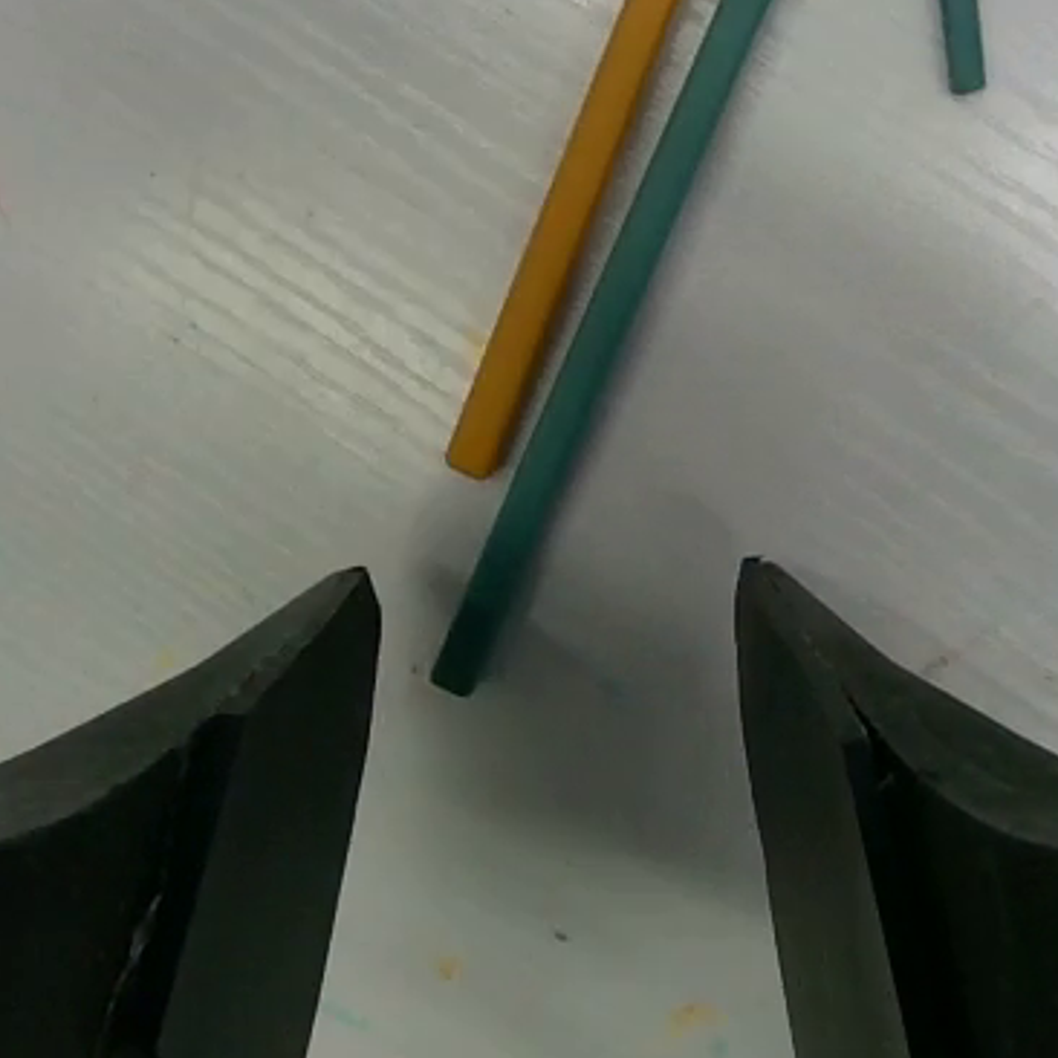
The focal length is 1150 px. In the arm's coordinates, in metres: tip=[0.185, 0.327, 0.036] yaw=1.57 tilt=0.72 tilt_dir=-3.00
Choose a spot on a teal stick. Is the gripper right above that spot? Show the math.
Teal stick: at (594, 357)
Going straight down, the gripper lands at: (569, 569)
Gap right in the picture ≈ 0.005 m
Gap up in the picture ≈ 0.030 m
Picture right, in the arm's axes = (cos(yaw), sin(yaw)) = (cos(1.57), sin(1.57)) = (0.001, 1.000)
Picture up, in the arm's axes = (-sin(yaw), cos(yaw)) = (-1.000, 0.001)
Move = gap right × picture right + gap up × picture up = 0.005 × (0.001, 1.000) + 0.030 × (-1.000, 0.001) = (-0.030, 0.005) m
Target = tip + move = (0.185, 0.327) + (-0.030, 0.005) = (0.155, 0.332) m
Length of the move = √((-0.030)² + 0.005²) = 0.030 m
Lined up (within 0.02 m)? 0.030 ≥ 0.02, so no
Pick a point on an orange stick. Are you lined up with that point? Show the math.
Orange stick: at (504, 380)
Going straight down, the gripper lands at: (569, 569)
Gap right in the picture ≈ -0.007 m
Gap up in the picture ≈ 0.027 m
Picture right, in the arm's axes = (cos(yaw), sin(yaw)) = (cos(1.57), sin(1.57)) = (0.001, 1.000)
Picture up, in the arm's axes = (-sin(yaw), cos(yaw)) = (-1.000, 0.001)
Move = gap right × picture right + gap up × picture up = -0.007 × (0.001, 1.000) + 0.027 × (-1.000, 0.001) = (-0.027, -0.007) m
Target = tip + move = (0.185, 0.327) + (-0.027, -0.007) = (0.158, 0.320) m
Length of the move = √((-0.027)² + (-0.007)²) = 0.028 m
Lined up (within 0.02 m)? 0.028 ≥ 0.02, so no
